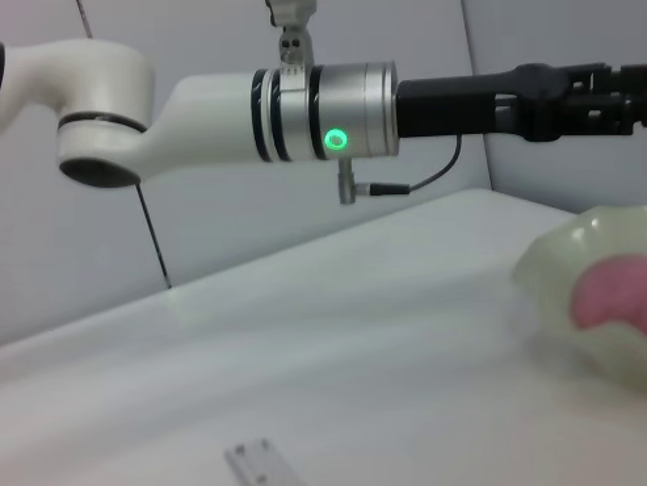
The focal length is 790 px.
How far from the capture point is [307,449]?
50.1cm

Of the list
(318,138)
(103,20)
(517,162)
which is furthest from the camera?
(517,162)

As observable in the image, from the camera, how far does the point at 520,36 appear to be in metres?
0.81

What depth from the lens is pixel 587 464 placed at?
429 millimetres

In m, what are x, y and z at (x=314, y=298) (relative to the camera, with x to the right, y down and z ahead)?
(-0.008, 0.051, 0.731)

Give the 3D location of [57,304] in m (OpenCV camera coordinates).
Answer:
(-0.277, 0.063, 0.830)

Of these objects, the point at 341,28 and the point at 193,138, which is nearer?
the point at 193,138

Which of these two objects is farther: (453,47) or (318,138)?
(453,47)

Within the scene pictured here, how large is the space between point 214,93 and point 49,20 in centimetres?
36.5

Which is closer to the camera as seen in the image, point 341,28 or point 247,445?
point 247,445

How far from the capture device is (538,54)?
2.595 feet

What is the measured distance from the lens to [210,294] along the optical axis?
80.5 cm

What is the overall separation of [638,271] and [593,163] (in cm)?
29.1

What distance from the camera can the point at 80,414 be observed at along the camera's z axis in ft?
2.03

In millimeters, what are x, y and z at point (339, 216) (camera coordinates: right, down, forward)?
(18, -31, 911)

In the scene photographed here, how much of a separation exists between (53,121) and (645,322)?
0.57m

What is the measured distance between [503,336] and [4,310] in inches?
19.92

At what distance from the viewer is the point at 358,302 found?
70.0cm

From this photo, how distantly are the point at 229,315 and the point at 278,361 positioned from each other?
0.13 m

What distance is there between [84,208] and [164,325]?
0.16 m

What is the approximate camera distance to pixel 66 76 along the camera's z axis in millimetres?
498

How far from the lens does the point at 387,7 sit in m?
0.86

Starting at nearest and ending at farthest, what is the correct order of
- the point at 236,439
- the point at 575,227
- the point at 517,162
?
the point at 236,439
the point at 575,227
the point at 517,162
